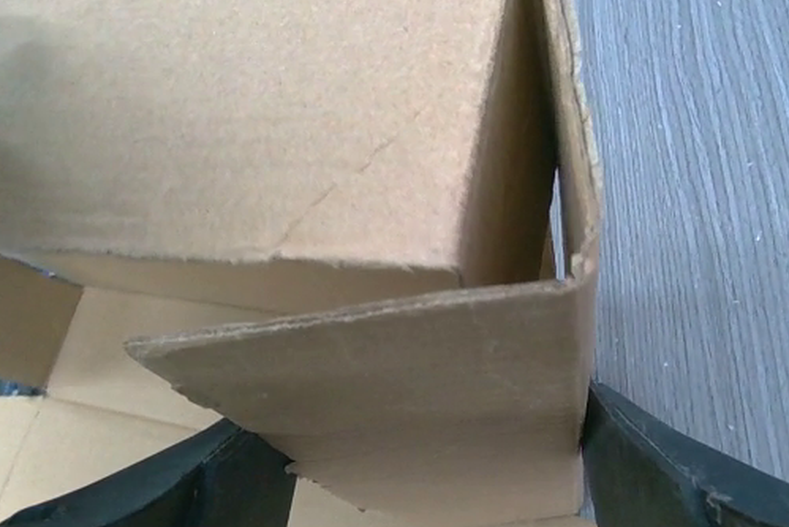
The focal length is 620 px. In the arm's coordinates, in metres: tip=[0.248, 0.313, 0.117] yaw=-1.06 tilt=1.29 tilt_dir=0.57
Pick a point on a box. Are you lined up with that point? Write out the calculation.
Box: pixel (286, 159)
Going straight down, the gripper lands at: (436, 391)
Offset right in the image ~ -0.007 m
Offset up in the image ~ 0.016 m
Image right, in the arm's axes = (cos(yaw), sin(yaw)) = (cos(-1.06), sin(-1.06)) = (0.489, -0.872)
Image up, in the arm's axes = (-sin(yaw), cos(yaw)) = (0.872, 0.489)
Move = offset right * image right + offset up * image up = -0.007 * (0.489, -0.872) + 0.016 * (0.872, 0.489) = (0.011, 0.014) m
Goal = tip + move = (0.248, 0.313) + (0.011, 0.014) = (0.259, 0.327) m
Length of the move = sqrt(0.011**2 + 0.014**2) = 0.018 m
Lined up (within 0.02 m)? 0.018 < 0.02, so yes
